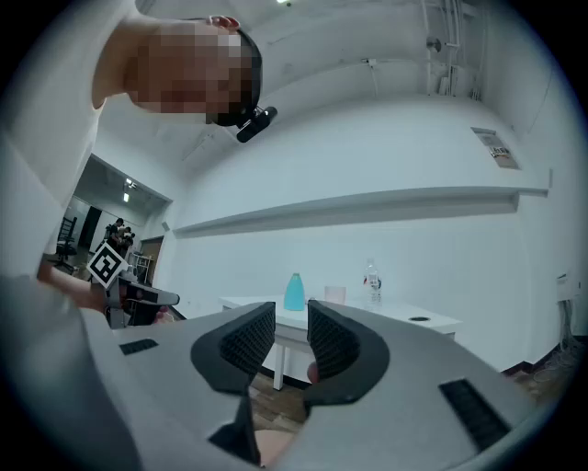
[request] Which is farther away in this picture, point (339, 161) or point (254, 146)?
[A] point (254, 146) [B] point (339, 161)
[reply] A
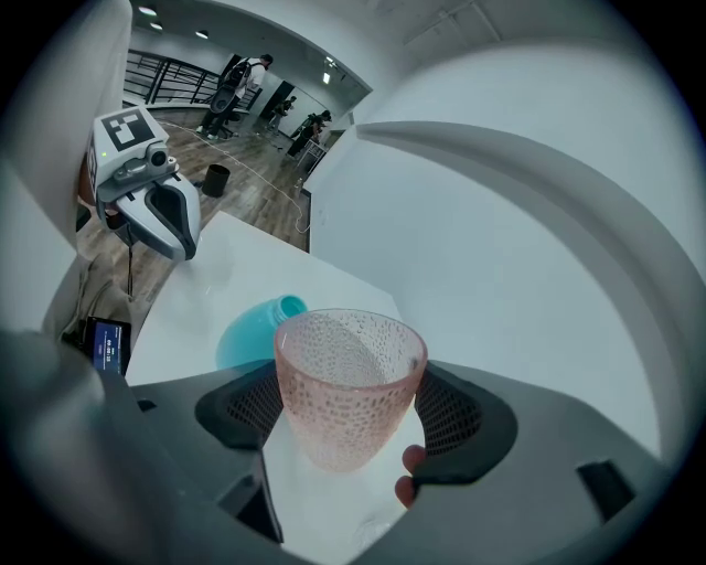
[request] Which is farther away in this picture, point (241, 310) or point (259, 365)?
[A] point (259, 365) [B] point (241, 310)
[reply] B
